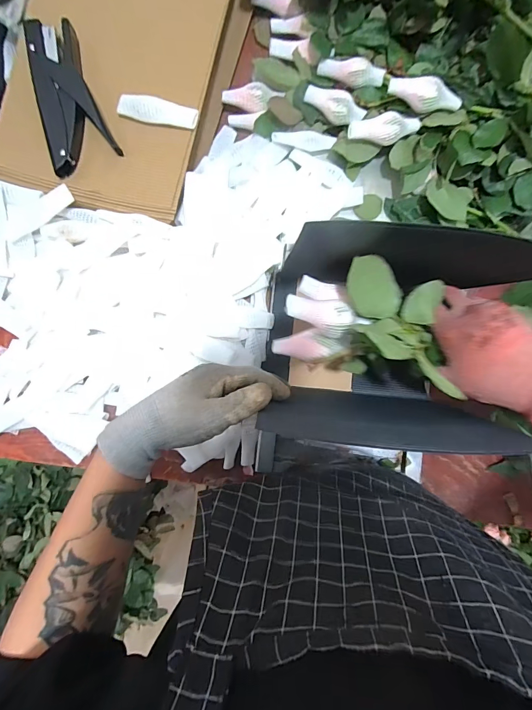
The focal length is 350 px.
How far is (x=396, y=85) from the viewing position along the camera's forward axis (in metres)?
0.416

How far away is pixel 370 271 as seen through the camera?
292mm

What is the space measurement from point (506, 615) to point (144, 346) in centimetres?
40.1

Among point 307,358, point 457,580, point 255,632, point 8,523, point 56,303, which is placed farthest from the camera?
point 8,523

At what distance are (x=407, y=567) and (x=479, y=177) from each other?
473 millimetres

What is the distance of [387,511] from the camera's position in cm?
25.5

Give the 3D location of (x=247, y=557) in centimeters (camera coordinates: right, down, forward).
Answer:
(-1.2, 12.5, 21.8)

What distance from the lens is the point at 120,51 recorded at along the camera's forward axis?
0.426 m

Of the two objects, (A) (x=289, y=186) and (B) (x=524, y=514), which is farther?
(B) (x=524, y=514)

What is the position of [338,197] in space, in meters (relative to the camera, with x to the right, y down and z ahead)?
(0.091, -0.199, 0.444)

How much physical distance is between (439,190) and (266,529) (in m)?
0.433

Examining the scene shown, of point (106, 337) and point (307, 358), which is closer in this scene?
point (307, 358)

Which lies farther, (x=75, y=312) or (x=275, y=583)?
(x=75, y=312)

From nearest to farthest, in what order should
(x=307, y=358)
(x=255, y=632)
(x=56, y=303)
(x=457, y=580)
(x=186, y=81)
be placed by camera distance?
(x=255, y=632) → (x=457, y=580) → (x=307, y=358) → (x=56, y=303) → (x=186, y=81)

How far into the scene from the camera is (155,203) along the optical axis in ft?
1.303

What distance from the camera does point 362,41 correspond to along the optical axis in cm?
47.0

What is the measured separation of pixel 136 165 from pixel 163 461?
1.202 feet

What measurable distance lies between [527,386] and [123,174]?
45.1cm

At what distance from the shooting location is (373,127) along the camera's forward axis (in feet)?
1.361

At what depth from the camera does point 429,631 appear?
0.164 metres

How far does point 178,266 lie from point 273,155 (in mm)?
190

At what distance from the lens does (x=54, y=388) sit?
0.434m

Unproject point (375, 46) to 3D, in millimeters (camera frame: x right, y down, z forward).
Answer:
(146, -413, 471)
